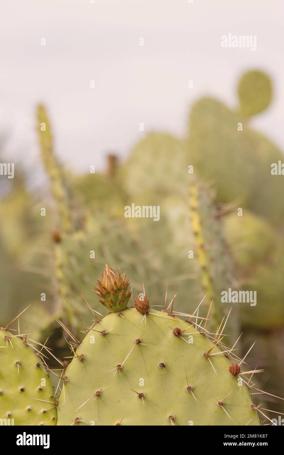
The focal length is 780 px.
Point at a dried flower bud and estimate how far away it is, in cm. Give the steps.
Position in the image: (113, 290)
Endpoints: (106, 263), (119, 311)
Apparent size = √((119 − 106)² + (311 − 263)²) = 50 px
Real size ≈ 4.4 cm
Depth = focal length × real size / apparent size = 780 × 4.4 / 50 = 68.6 cm
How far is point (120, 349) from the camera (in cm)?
70.8
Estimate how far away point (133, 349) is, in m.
0.705
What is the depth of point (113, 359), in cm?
70.8
